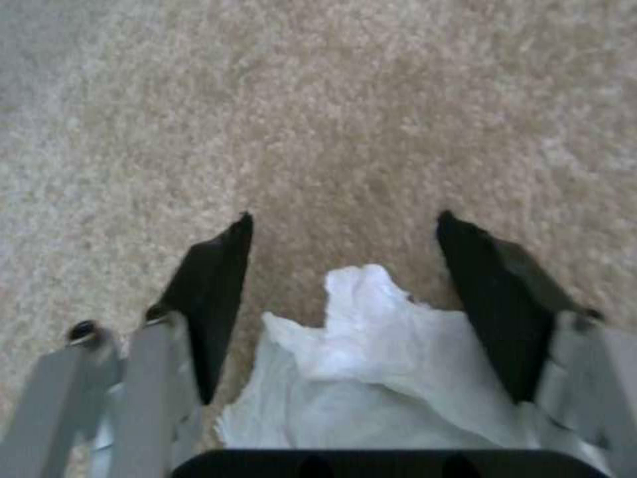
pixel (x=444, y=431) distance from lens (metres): 0.102
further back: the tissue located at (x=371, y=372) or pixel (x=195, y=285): tissue located at (x=371, y=372)
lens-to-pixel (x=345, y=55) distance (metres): 0.147
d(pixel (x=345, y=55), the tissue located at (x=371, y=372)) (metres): 0.104
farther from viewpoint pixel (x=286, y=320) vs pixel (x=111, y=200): pixel (x=111, y=200)
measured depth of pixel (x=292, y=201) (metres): 0.137
